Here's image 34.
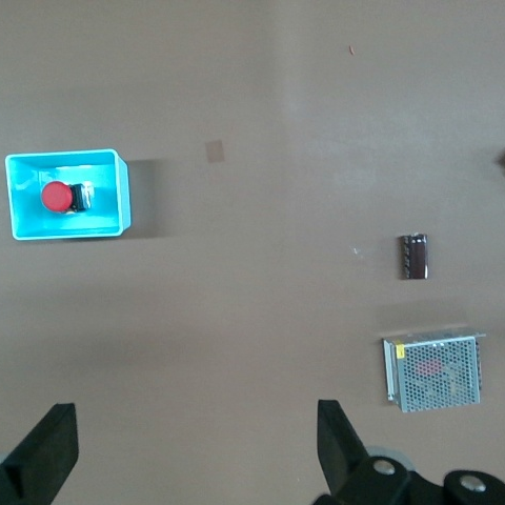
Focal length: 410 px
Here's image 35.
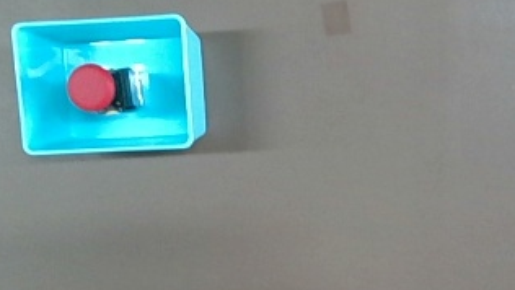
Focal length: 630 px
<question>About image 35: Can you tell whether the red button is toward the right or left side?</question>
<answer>left</answer>
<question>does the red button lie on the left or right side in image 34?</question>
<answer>left</answer>
